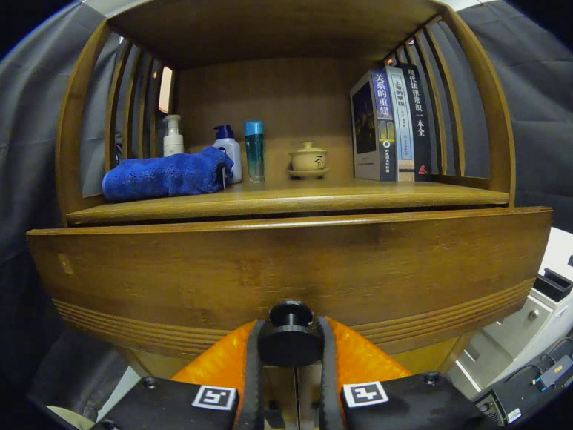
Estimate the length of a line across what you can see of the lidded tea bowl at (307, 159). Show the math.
Physical size ≈ 6.7 cm
Opposite edges: (290, 160), (326, 160)
Apparent size = 326 - 290 = 36 px
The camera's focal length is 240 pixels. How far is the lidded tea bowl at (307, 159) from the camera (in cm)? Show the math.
Distance = focal length * physical size / apparent size = 240 * 6.7 / 36 = 44.7 cm
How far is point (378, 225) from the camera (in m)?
0.135
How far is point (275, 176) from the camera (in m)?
0.510
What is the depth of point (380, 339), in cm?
15.2
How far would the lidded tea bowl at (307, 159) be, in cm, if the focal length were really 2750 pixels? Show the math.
Distance = focal length * physical size / apparent size = 2750 * 6.7 / 36 = 511.8 cm
